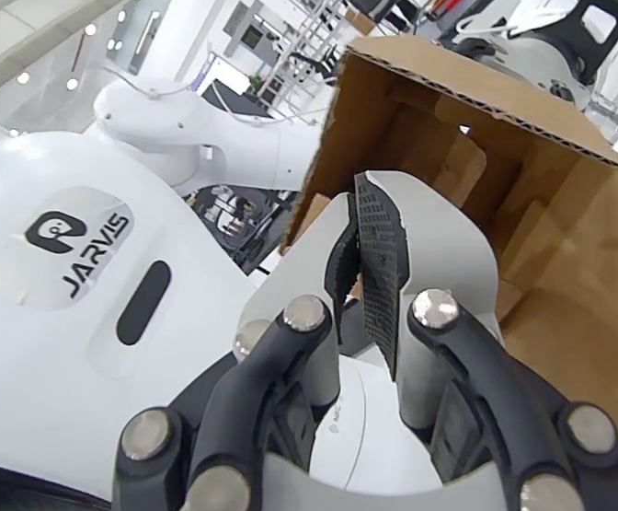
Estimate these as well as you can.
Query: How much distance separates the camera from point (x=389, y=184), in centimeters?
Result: 10.7 centimeters
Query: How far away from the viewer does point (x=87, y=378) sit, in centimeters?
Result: 32.2 centimeters
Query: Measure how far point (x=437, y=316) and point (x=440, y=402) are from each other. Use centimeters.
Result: 1.7 centimeters
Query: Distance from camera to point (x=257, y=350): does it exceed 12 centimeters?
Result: no
